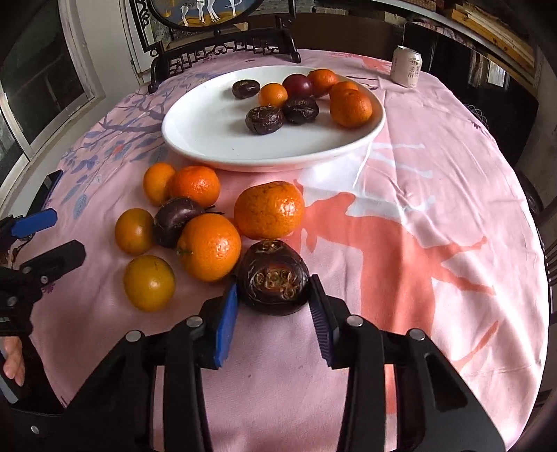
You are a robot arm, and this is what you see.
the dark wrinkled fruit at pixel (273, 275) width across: 4 cm
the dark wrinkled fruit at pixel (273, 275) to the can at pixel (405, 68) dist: 47 cm
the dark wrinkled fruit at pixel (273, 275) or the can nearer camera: the dark wrinkled fruit
